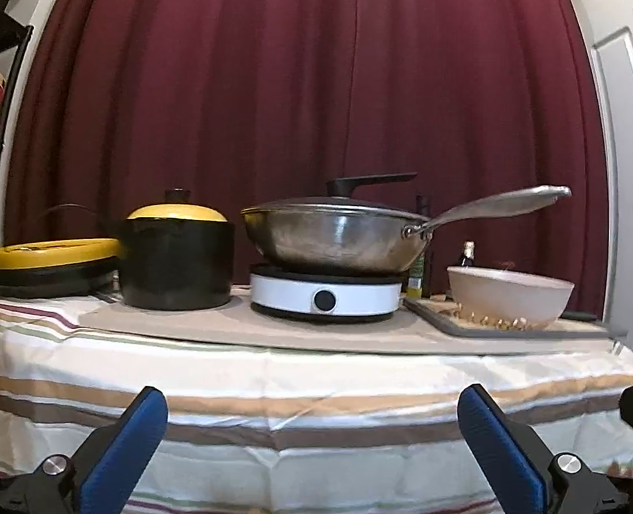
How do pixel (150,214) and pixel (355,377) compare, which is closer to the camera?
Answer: pixel (355,377)
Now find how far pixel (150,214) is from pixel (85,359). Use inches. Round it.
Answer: 10
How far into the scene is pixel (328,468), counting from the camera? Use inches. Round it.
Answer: 14
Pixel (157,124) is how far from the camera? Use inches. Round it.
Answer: 33
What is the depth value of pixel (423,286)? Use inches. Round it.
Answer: 31
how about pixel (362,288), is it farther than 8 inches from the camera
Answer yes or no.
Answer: Yes
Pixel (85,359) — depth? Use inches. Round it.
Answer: 15
